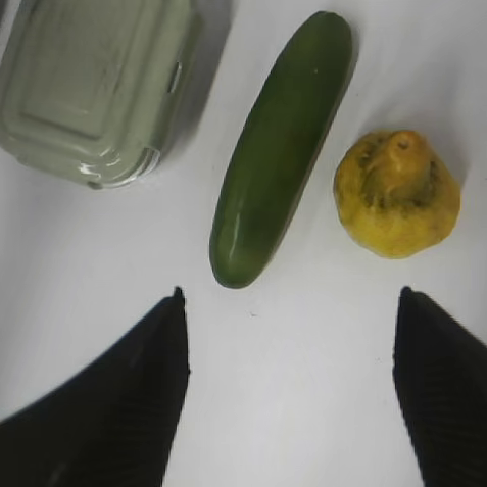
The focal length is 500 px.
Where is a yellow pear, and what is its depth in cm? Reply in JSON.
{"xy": [396, 191], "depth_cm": 24.4}
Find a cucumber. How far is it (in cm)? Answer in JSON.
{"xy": [294, 109], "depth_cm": 28.6}
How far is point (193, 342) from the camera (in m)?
0.333
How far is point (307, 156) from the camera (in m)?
0.299
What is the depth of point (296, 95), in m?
0.286
